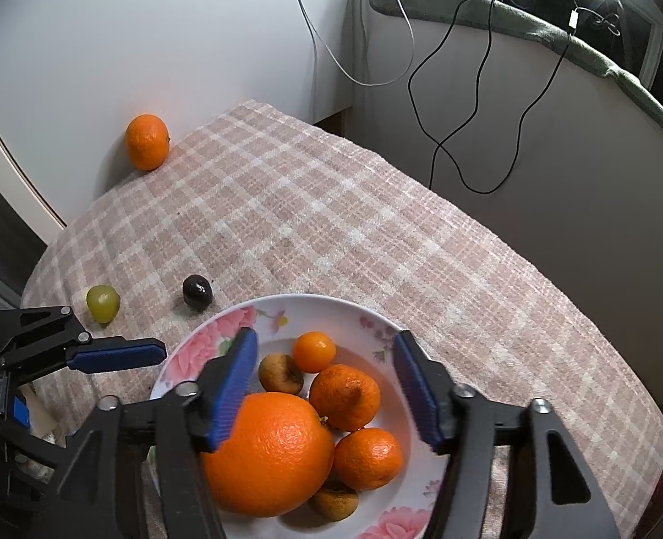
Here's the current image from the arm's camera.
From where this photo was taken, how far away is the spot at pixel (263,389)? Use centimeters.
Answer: 16.5cm.
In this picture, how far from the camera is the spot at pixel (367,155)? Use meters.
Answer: 0.282m.
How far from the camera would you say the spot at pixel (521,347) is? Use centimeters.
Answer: 17.6cm.
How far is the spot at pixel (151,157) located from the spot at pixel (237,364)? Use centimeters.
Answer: 31.5cm.
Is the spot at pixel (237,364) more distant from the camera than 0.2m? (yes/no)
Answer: No.
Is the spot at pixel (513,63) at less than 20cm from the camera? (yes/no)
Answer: No.
